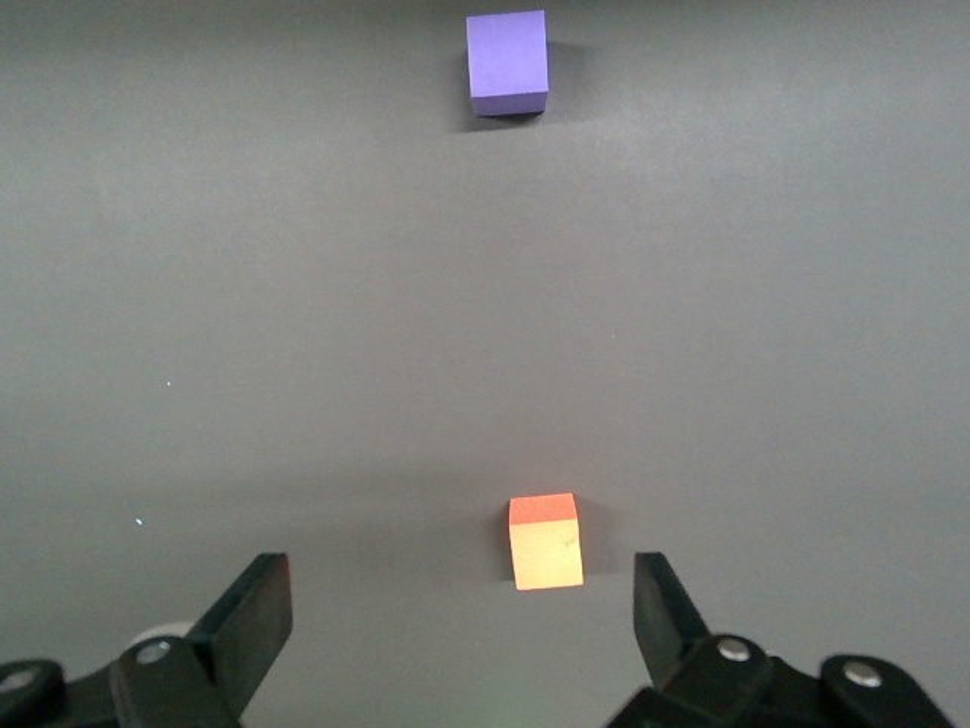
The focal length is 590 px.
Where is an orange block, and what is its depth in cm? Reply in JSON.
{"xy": [544, 540], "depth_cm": 52.0}
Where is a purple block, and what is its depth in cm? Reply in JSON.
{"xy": [506, 61], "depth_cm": 45.6}
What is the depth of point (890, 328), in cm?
53.0
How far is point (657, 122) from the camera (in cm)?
51.2
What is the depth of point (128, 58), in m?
0.525
